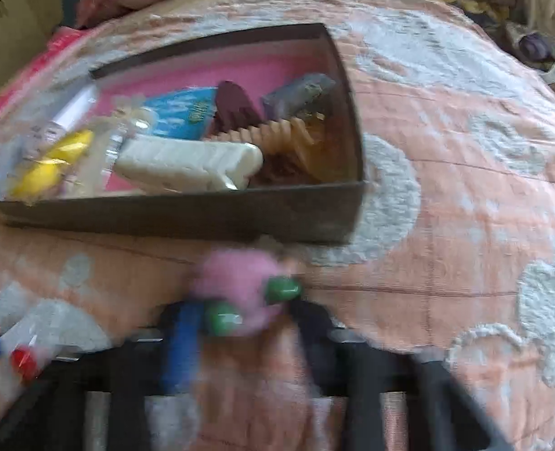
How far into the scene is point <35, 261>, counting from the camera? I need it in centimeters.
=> about 13.9 cm
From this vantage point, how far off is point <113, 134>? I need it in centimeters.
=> about 16.4 cm
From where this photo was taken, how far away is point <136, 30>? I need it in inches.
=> about 17.9 in
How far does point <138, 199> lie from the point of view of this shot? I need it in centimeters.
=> about 11.1 cm
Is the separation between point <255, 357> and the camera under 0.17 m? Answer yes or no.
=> yes
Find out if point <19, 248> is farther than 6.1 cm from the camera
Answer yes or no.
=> yes
